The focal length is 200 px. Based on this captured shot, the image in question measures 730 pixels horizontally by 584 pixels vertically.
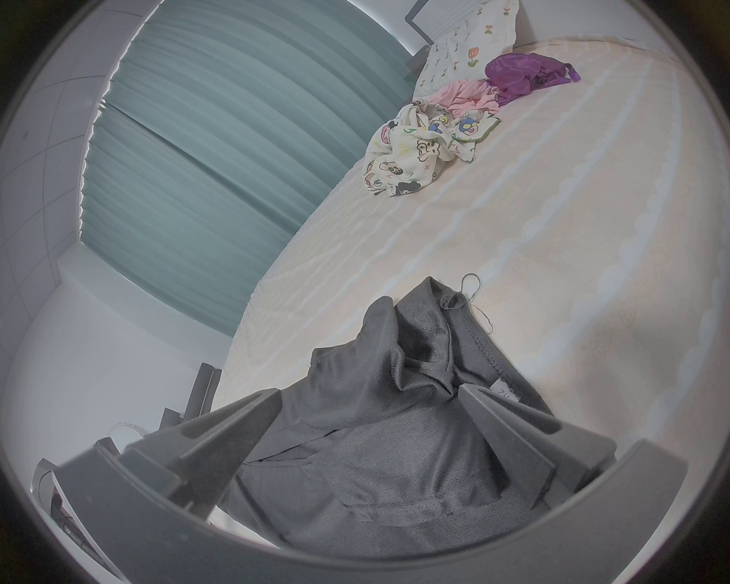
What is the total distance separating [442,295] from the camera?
0.160 metres

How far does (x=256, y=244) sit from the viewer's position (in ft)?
5.163

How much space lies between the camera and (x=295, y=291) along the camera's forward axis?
20.27 inches

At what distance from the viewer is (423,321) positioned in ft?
0.529

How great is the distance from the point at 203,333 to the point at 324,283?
2546mm

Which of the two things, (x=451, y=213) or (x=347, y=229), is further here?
(x=347, y=229)

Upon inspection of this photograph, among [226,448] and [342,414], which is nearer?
[226,448]

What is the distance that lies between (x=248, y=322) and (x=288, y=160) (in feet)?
3.764

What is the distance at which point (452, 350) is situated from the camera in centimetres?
13.4

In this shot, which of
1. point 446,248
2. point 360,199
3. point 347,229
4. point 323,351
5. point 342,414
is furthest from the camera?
point 360,199

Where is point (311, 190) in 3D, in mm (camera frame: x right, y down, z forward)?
(-407, -776, 1373)

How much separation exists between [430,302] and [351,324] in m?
0.121

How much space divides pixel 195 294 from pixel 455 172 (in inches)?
98.37

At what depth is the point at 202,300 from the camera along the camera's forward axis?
5.962ft

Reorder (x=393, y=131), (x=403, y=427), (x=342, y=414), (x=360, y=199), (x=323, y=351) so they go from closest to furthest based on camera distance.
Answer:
1. (x=403, y=427)
2. (x=342, y=414)
3. (x=323, y=351)
4. (x=393, y=131)
5. (x=360, y=199)

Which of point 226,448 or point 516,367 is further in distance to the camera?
point 516,367

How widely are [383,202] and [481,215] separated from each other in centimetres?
24.3

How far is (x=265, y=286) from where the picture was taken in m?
1.028

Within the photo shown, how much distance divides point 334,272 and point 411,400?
29.0 centimetres

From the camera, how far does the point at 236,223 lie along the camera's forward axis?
142.5 cm

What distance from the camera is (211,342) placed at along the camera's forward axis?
6.620 ft

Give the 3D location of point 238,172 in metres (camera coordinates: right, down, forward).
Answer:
(-0.944, -0.894, 1.181)

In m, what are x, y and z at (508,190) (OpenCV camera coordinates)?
(0.150, -0.106, 0.163)
